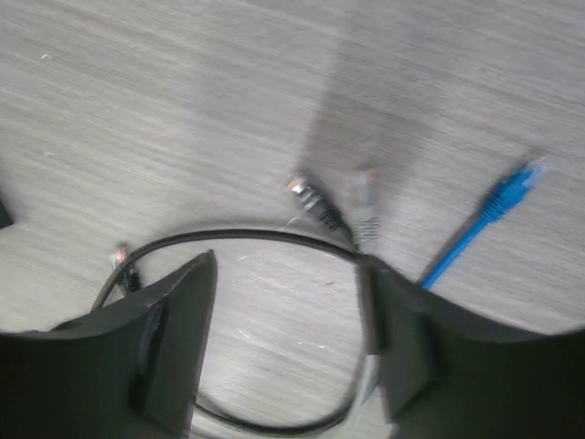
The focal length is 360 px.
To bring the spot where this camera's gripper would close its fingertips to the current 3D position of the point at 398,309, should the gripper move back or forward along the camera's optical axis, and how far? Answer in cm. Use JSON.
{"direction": "back", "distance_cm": 5.4}

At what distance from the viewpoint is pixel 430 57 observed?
19.2 cm

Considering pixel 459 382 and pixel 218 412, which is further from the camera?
pixel 218 412

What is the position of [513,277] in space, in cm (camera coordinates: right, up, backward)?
(13.7, -3.7, -22.2)

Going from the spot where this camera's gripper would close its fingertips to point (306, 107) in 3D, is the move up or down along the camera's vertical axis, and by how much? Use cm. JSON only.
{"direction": "up", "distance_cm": 8.4}

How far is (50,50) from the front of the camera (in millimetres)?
229

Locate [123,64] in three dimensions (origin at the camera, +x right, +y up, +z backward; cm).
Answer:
(-10.7, 9.7, -22.3)

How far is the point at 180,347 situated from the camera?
0.102 metres

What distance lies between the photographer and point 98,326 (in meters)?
0.072

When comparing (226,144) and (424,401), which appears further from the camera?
(226,144)

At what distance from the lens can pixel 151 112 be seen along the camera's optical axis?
0.230 meters

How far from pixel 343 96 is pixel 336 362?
0.186 metres

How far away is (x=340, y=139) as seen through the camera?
214 millimetres

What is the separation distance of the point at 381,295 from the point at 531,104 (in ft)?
0.503

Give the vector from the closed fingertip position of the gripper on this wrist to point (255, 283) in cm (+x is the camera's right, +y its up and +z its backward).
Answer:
(-2.5, -2.8, -10.6)

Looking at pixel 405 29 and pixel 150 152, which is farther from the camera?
pixel 150 152

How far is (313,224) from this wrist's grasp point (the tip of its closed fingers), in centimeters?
8.7

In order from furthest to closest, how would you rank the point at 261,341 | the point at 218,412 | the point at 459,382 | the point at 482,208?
the point at 218,412, the point at 261,341, the point at 482,208, the point at 459,382

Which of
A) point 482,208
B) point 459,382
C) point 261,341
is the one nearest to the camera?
point 459,382

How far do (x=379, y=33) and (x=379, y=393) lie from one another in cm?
24.4

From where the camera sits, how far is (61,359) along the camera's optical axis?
0.050 m

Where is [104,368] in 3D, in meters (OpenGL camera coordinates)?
(-0.033, -0.026, -0.062)

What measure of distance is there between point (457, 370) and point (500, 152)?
177 millimetres

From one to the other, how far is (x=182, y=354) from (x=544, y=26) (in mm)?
223

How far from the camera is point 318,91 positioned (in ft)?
0.682

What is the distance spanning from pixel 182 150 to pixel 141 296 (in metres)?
0.157

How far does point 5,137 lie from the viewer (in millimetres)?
255
